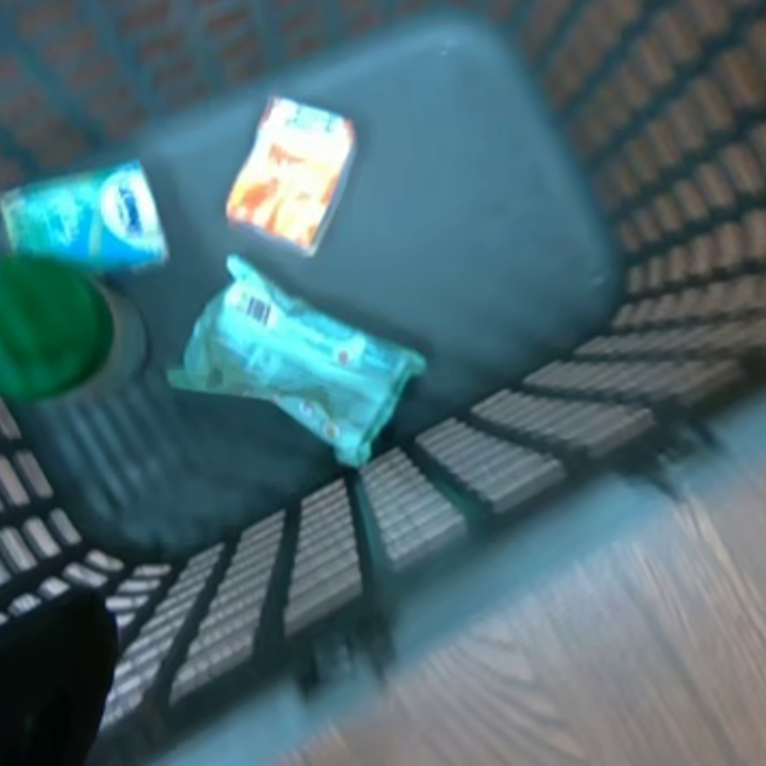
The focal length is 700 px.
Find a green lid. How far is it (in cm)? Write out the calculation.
Position in the image: (26, 328)
Opposite edges: (26, 257), (26, 399)
Size in pixels = 399 - 257 = 142 px
Real size ≈ 6.3 cm
Depth = focal length · real size / size in pixels = 700 · 6.3 / 142 = 31.1 cm
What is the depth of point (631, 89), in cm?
36.4
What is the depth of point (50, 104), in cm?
34.1
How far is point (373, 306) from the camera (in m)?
0.423
